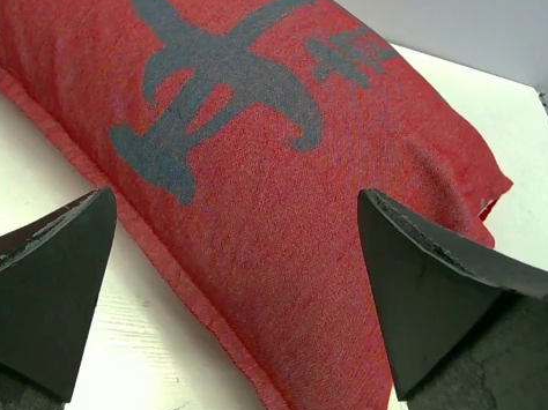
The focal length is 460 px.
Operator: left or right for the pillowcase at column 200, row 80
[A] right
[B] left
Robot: [B]
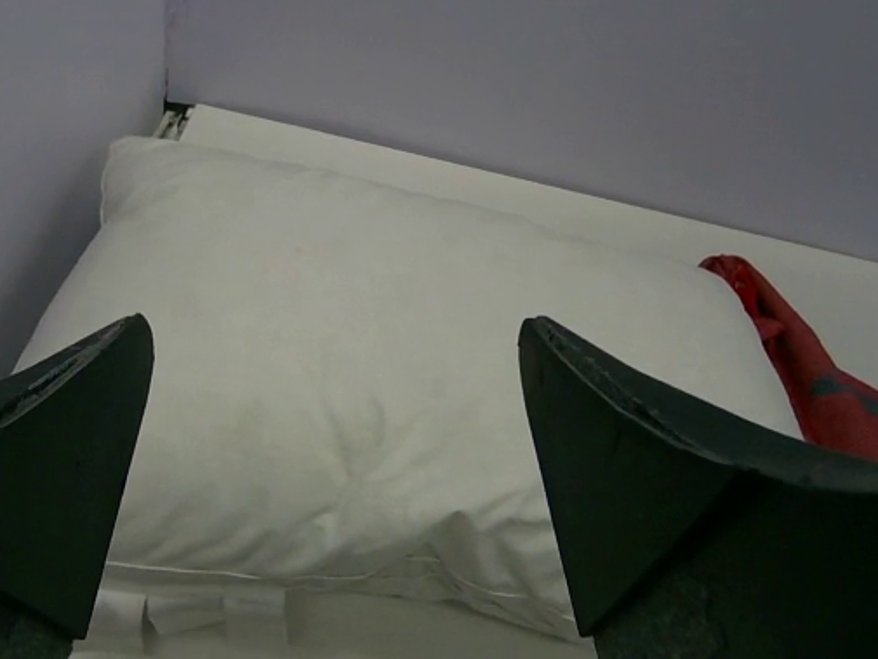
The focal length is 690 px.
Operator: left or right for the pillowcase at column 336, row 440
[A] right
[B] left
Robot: [B]
